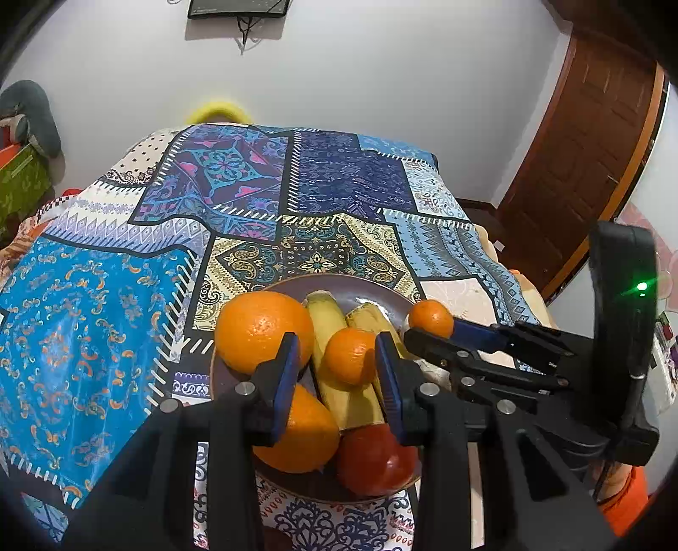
[request] Now find how far the round dark-brown plate at pixel (360, 288) is from the spot at pixel (251, 404).
1: 18.0 centimeters 2: 74.4 centimeters 3: 36.6 centimeters
[reply] 1
[request] Given the round dark-brown plate at pixel (360, 288) and the small orange mandarin at pixel (351, 357), return the one closer to the camera.
1: the round dark-brown plate 2: the small orange mandarin
[reply] 2
[request] distance camera the spot at pixel (365, 252)
1: 31.4 centimeters 2: 8.6 centimeters 3: 13.2 centimeters 4: 20.4 centimeters
[reply] 1
[request] I need to know which is nearer the camera, the spot at pixel (224, 251) or the spot at pixel (162, 384).
1: the spot at pixel (162, 384) 2: the spot at pixel (224, 251)
[reply] 1
[request] Give me the range from the camera to the spot at pixel (439, 154).
1: 144.3 centimeters 2: 307.0 centimeters 3: 653.4 centimeters
[reply] 1
